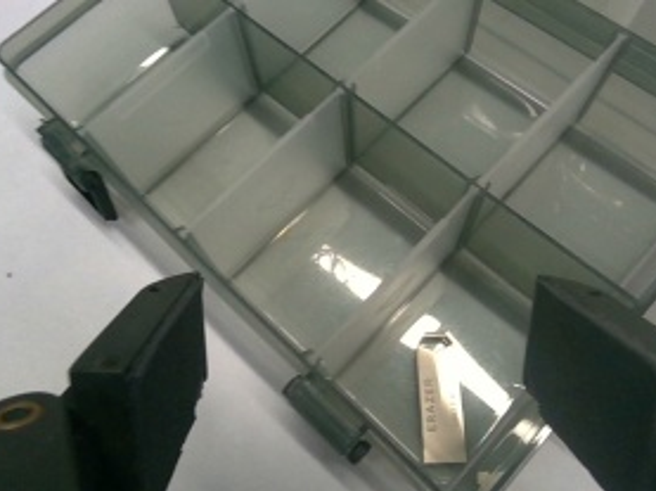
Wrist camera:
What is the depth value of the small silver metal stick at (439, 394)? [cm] The depth is 15.3 cm.
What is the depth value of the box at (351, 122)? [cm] The depth is 15.9 cm.
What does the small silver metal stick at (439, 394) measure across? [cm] About 1.2 cm across.
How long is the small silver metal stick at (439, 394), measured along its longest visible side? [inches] That's around 1.5 in.
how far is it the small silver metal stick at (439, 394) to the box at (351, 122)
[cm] About 8.7 cm, straight-line.
